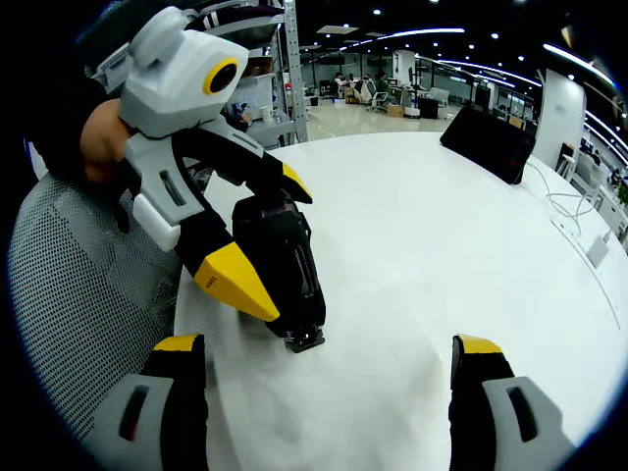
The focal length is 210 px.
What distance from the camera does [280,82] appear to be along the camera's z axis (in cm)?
109.1

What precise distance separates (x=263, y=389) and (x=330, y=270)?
11.5 centimetres

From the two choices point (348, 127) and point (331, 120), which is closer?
point (348, 127)

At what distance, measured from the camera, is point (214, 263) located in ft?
0.283

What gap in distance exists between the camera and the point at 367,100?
13.867ft

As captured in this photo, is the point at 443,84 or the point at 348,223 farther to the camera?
the point at 443,84

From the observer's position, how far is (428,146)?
1.353ft

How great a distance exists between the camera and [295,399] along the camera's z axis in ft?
0.357

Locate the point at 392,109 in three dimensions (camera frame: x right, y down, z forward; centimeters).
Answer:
(149.3, -278.1, 359.4)

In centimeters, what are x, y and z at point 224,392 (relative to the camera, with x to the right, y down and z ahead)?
(-7.1, 11.1, 11.0)

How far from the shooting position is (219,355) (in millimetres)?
132

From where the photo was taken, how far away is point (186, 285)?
0.183 meters

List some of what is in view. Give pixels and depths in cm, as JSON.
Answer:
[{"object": "black tape measure", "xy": [285, 264], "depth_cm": 11.5}]

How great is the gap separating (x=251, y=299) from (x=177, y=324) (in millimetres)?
126

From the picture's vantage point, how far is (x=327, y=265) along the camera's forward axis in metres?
0.191

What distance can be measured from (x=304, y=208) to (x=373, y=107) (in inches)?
204.31

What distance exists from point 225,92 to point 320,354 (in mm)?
197

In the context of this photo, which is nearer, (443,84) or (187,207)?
(187,207)
